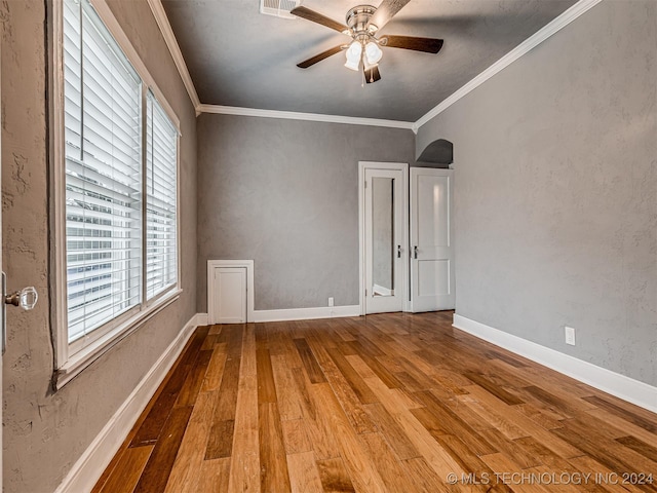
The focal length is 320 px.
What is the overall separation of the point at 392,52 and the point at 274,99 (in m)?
1.58

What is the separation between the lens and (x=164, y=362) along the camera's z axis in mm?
2570

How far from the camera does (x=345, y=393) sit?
89.8 inches

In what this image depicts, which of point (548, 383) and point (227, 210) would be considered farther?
point (227, 210)

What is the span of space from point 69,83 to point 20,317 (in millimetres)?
923

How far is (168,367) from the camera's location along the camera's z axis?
8.81ft

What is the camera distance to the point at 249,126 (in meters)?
4.27

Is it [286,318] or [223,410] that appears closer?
[223,410]

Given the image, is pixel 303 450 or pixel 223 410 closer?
pixel 303 450

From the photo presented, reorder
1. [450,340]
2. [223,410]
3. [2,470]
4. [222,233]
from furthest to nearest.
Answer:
[222,233] → [450,340] → [223,410] → [2,470]

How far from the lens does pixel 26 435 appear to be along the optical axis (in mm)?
1028

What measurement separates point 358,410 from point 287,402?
485 mm

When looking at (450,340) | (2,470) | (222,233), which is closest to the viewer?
(2,470)

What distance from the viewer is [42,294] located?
1.12m

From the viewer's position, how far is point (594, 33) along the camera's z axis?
234cm

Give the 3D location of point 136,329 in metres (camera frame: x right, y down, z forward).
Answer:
(-1.18, 0.51, 1.95)

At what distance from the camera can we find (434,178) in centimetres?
486

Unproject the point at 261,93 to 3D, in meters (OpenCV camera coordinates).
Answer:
(-0.80, -1.81, 3.78)

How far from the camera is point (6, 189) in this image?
958 millimetres

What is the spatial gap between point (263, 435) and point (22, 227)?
1.50m

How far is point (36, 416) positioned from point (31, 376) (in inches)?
5.9

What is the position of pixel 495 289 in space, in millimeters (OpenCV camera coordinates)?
(1748, 446, 3342)

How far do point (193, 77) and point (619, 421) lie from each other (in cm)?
454
